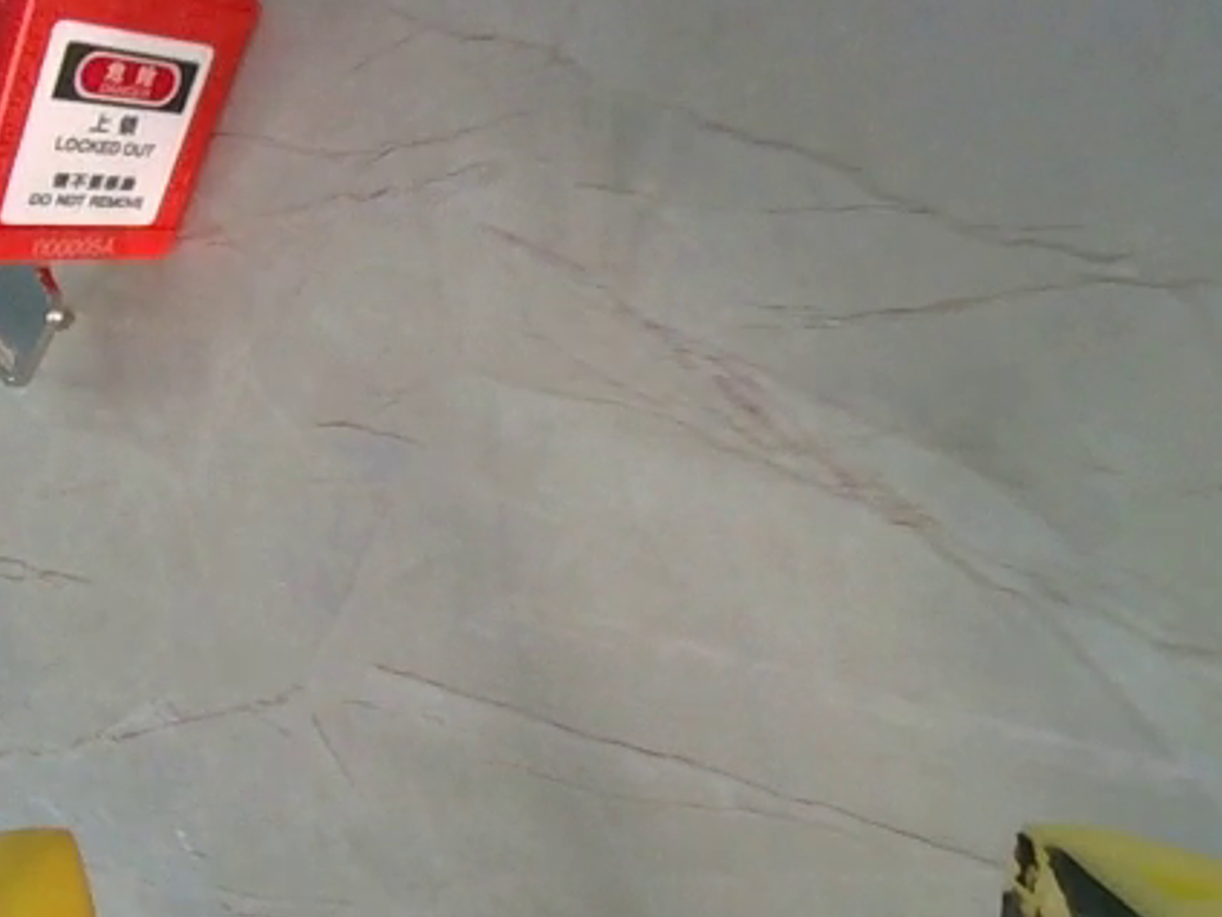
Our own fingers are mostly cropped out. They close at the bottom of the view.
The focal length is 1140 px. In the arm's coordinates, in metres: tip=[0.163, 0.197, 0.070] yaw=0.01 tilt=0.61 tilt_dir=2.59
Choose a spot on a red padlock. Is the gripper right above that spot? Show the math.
Red padlock: pixel (64, 76)
Spot straight below the gripper: (780, 675)
Error right in the picture ≈ -0.087 m
Error up in the picture ≈ 0.078 m
Picture right, in the arm's axes = (cos(yaw), sin(yaw)) = (cos(0.01), sin(0.01)) = (1.000, 0.010)
Picture up, in the arm's axes = (-sin(yaw), cos(yaw)) = (-0.010, 1.000)
Move = error right * picture right + error up * picture up = -0.087 * (1.000, 0.010) + 0.078 * (-0.010, 1.000) = (-0.088, 0.077) m
New position = tip + move = (0.163, 0.197) + (-0.088, 0.077) = (0.075, 0.274) m
Distance to move = sqrt((-0.088)^2 + 0.077^2) = 0.117 m
Lined up (within 0.02 m)? 0.117 >= 0.02, so no
